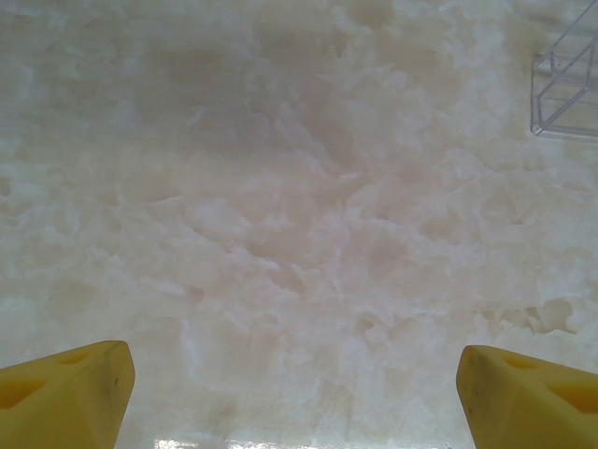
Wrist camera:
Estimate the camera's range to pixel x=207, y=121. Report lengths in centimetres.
26.2 cm
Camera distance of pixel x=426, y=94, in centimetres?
28.4 cm
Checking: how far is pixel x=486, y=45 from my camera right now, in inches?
11.6 in
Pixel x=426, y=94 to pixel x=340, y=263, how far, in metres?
0.148 m
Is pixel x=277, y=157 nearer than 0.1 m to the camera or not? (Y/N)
N
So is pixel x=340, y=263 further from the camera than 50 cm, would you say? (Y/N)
N
